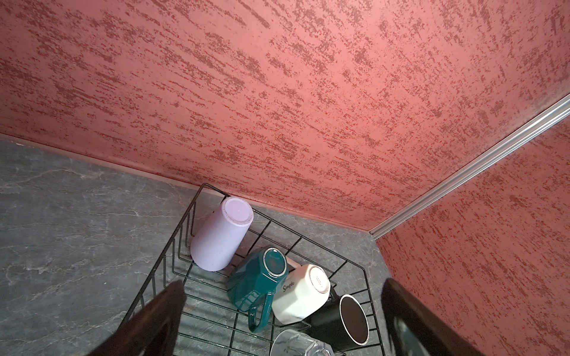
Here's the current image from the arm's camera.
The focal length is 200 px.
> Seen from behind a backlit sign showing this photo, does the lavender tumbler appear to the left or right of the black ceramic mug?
Right
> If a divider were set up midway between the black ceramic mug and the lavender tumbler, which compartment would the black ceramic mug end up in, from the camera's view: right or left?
Right
